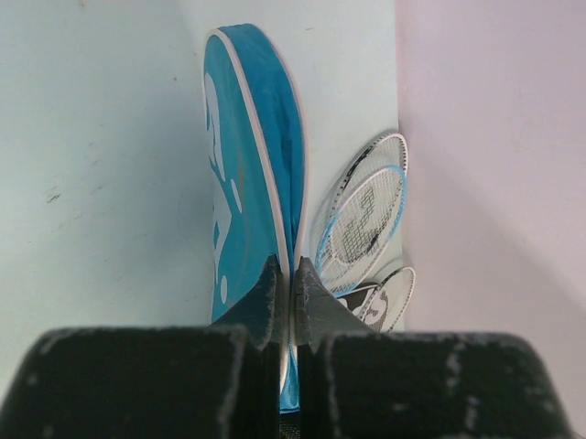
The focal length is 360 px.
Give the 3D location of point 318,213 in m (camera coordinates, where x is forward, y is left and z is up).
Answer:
(0.504, -0.031, 0.012)

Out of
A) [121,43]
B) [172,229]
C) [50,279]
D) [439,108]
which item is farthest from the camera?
[439,108]

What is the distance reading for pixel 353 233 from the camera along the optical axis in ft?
1.838

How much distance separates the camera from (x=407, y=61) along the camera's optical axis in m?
0.522

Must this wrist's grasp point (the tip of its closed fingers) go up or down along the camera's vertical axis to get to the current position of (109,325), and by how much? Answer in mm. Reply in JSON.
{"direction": "down", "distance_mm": 75}

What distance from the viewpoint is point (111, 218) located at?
0.936ft

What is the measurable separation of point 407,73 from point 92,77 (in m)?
0.442

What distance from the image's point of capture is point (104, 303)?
0.307 metres

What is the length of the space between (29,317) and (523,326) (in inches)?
32.62

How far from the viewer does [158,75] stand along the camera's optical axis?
0.897 feet

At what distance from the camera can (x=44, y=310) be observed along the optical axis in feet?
0.890

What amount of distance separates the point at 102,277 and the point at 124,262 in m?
0.020

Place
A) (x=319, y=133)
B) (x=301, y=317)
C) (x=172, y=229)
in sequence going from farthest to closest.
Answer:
(x=319, y=133) → (x=172, y=229) → (x=301, y=317)

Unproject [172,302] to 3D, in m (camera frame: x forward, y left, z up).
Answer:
(0.363, 0.126, -0.082)

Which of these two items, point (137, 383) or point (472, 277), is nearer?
point (137, 383)

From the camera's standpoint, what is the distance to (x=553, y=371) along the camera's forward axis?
2.494 ft

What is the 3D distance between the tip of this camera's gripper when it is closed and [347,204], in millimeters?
376

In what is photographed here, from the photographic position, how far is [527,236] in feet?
1.912

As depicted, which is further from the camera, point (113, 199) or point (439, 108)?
point (439, 108)

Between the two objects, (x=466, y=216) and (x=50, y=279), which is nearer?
(x=50, y=279)

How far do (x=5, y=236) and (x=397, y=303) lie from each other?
30.63 inches

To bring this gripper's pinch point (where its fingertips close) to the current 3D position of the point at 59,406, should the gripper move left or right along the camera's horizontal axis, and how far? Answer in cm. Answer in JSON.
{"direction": "left", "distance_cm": 1.8}

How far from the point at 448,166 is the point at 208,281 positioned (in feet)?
1.432

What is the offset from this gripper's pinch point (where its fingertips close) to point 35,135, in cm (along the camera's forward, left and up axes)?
(7.9, 16.7, 7.4)

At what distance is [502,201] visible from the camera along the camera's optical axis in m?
0.572

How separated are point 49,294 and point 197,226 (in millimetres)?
133

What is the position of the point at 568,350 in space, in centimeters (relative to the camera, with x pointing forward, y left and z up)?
(69.1, -53.1, -25.1)
